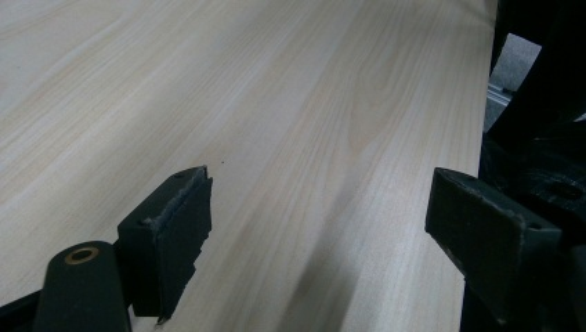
Estimate the real-world distance between the point at column 303, row 111 and the point at column 253, row 316. 0.106 m.
What's the camera depth reading for the point at column 289, row 217? 0.138 m.
Need the closer of the point at column 94, row 127 and the point at column 303, row 111 to the camera. The point at column 94, row 127.
depth check: the point at column 253, row 316 vs the point at column 49, row 281, which is farther The point at column 253, row 316.
What's the depth of the point at column 452, row 318 in this frame? 0.129 m.
